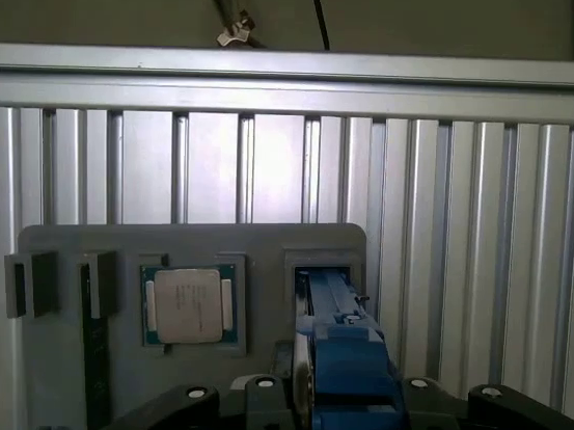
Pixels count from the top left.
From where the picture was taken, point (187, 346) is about 0.240 meters away.
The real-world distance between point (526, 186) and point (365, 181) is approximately 0.098 meters.
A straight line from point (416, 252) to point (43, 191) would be 0.227 meters long.
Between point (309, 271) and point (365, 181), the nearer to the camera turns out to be point (309, 271).
